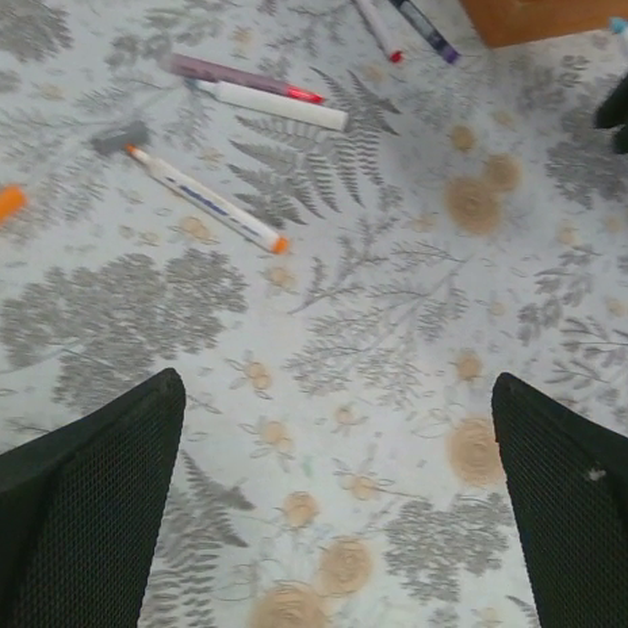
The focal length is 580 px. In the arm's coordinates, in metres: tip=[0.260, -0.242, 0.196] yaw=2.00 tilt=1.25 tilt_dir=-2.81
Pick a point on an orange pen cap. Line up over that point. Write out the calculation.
Orange pen cap: pixel (6, 202)
Where the gripper would land: (241, 460)
Offset right in the image ≈ -0.139 m
Offset up in the image ≈ 0.129 m
Image right, in the arm's axes = (cos(yaw), sin(yaw)) = (cos(2.00), sin(2.00)) = (-0.416, 0.909)
Image up, in the arm's axes = (-sin(yaw), cos(yaw)) = (-0.909, -0.416)
Move = offset right * image right + offset up * image up = -0.139 * (-0.416, 0.909) + 0.129 * (-0.909, -0.416) = (-0.059, -0.180) m
New position = tip + move = (0.260, -0.242) + (-0.059, -0.180) = (0.201, -0.422) m
Length of the move = sqrt((-0.059)^2 + (-0.180)^2) = 0.189 m
Lined up to begin with (within 0.02 m)? 0.189 >= 0.02, so no
